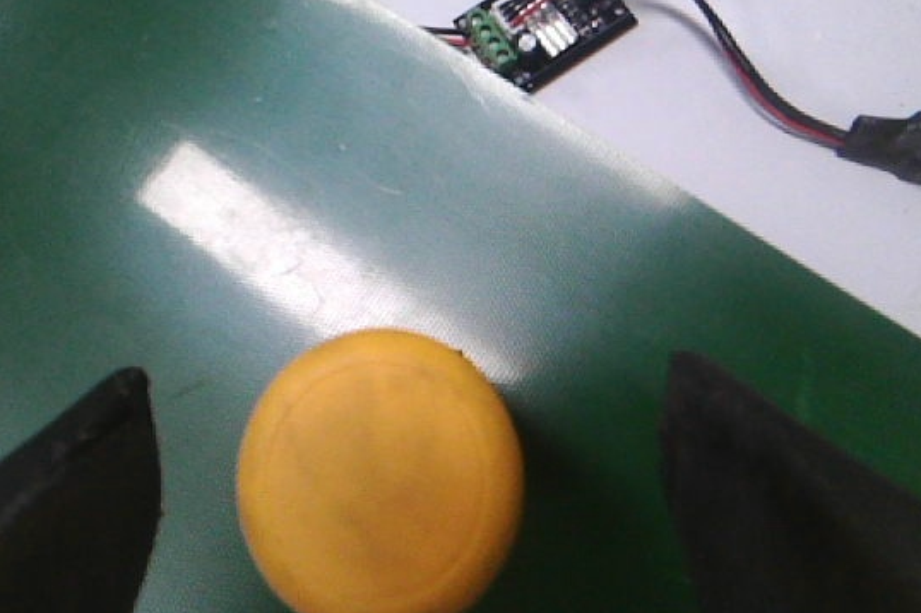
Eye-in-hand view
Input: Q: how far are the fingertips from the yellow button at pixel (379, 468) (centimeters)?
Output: It measures 1.1 cm.
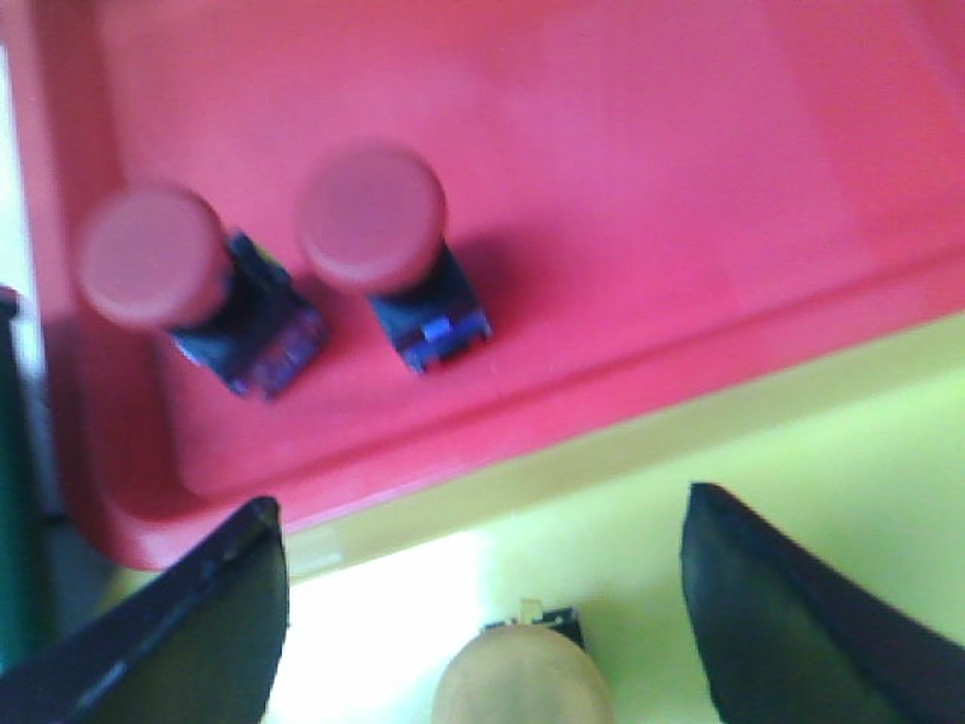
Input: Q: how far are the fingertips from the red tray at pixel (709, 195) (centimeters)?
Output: It measures 18.0 cm.
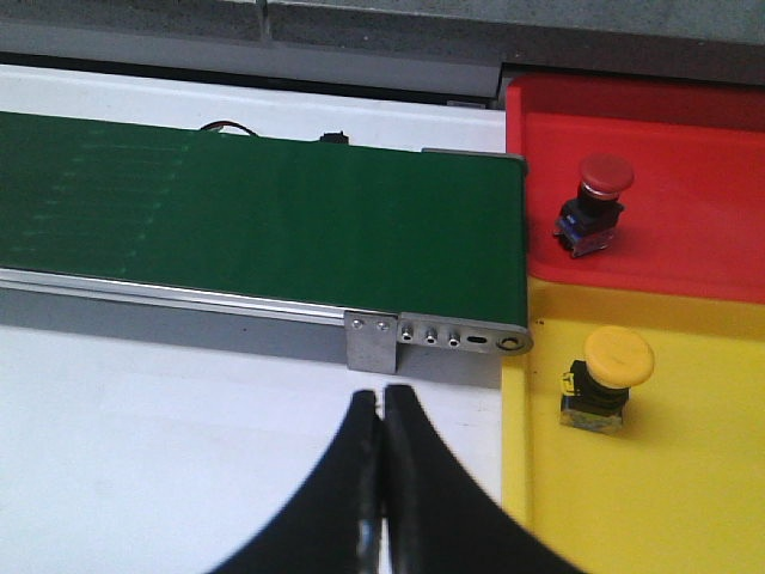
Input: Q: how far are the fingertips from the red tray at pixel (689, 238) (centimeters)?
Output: It measures 44.1 cm.
